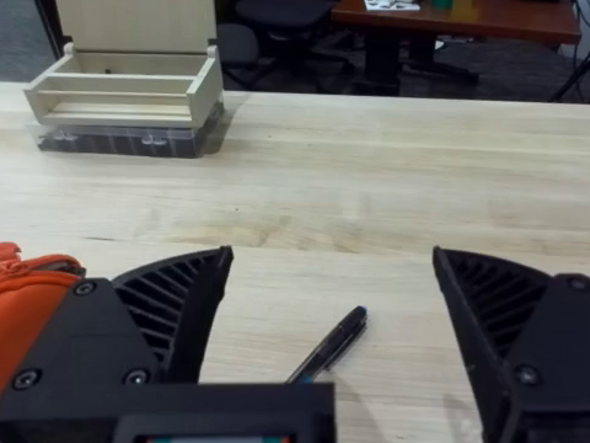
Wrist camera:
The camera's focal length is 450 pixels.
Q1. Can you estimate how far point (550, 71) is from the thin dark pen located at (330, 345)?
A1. Just about 118.8 inches.

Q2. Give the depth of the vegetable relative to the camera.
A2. I can't spot any vegetable.

